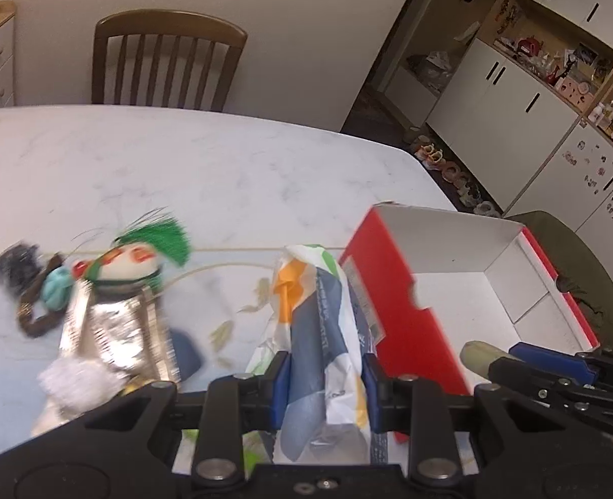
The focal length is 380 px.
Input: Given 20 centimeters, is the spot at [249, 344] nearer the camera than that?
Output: no
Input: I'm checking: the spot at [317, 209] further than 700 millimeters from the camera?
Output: no
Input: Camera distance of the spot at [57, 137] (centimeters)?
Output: around 43.1 centimeters
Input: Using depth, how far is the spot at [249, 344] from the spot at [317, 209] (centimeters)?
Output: around 23.1 centimeters
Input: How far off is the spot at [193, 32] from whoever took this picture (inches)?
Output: around 36.3 inches
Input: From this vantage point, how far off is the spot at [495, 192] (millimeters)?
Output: around 2148 millimeters
